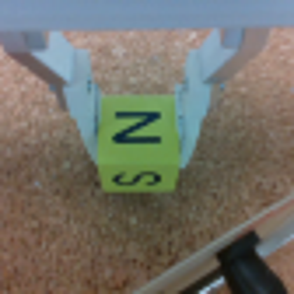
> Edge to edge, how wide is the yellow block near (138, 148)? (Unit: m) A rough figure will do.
It measures about 0.03 m.
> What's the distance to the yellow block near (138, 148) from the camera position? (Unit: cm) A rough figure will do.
Depth: 17 cm.
